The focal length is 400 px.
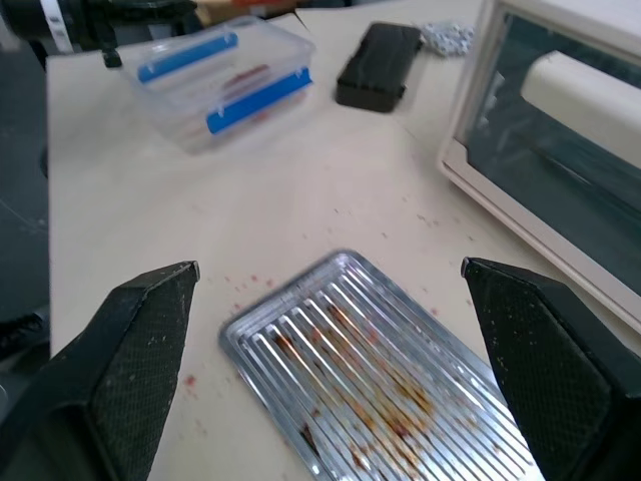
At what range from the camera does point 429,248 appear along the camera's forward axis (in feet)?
1.18

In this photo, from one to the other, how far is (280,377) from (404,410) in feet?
0.29

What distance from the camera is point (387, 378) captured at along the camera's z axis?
0.28 metres

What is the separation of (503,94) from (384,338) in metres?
0.21

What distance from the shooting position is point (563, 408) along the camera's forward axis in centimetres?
6.5

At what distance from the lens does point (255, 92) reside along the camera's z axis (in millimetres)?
435

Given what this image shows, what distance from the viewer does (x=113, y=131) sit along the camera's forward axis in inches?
18.35

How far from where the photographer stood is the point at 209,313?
0.31 meters

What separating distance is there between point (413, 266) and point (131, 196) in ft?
0.93

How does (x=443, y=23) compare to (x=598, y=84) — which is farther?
(x=443, y=23)

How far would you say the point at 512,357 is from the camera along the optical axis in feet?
0.26

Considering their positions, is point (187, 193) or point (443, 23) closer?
point (187, 193)

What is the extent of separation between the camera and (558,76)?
22.0 cm

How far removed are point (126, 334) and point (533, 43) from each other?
0.31 meters

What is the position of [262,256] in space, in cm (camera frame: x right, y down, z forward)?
(-4.6, 1.6, 35.1)

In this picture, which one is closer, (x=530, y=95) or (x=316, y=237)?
(x=530, y=95)

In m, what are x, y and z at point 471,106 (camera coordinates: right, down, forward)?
(0.132, -0.110, 0.331)

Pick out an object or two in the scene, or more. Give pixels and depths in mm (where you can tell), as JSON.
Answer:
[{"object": "tray", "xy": [387, 385], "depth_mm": 275}, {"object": "clear box", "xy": [215, 85]}]
